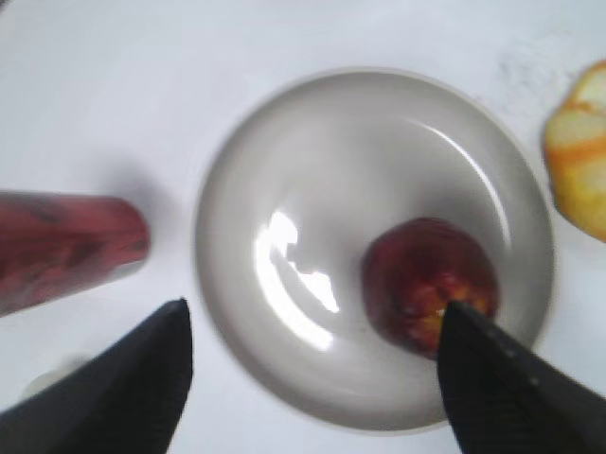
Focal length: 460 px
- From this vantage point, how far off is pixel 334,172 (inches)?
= 12.3
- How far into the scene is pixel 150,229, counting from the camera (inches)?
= 12.7
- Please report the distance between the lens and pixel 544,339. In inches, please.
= 11.6
